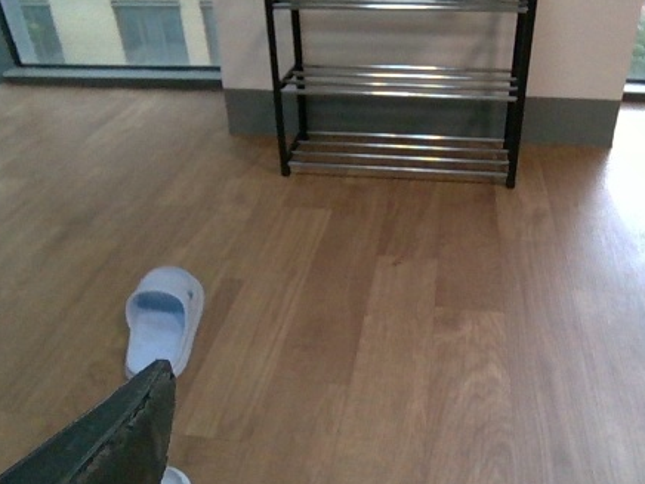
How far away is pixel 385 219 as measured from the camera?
1114 mm

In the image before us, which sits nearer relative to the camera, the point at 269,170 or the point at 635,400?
the point at 635,400

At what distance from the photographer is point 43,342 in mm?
877

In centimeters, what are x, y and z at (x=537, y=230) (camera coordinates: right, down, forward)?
(39.5, -2.2, 105.4)

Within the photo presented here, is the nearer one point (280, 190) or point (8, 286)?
point (8, 286)

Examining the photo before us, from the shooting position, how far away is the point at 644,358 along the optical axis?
764 millimetres

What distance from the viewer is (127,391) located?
0.295ft

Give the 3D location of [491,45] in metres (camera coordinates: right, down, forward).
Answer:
(0.377, -0.438, 1.286)

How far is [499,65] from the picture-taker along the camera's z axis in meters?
1.306

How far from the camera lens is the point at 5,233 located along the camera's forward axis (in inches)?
44.67

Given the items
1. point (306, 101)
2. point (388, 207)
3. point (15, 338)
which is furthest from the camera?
point (306, 101)

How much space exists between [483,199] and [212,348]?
61.9 centimetres

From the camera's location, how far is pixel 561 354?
0.784 m

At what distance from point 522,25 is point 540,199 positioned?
0.354 meters

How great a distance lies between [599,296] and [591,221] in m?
0.237

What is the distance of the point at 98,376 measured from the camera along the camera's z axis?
0.811m

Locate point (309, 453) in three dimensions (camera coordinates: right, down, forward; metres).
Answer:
(-0.014, 0.246, 0.685)

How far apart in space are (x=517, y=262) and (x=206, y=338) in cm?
51.7

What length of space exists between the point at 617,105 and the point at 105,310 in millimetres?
1149

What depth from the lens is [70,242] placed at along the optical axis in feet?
3.606

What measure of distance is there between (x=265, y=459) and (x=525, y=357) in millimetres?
369

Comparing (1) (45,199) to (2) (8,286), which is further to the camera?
(1) (45,199)

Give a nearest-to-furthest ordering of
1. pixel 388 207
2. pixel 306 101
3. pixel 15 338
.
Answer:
1. pixel 15 338
2. pixel 388 207
3. pixel 306 101
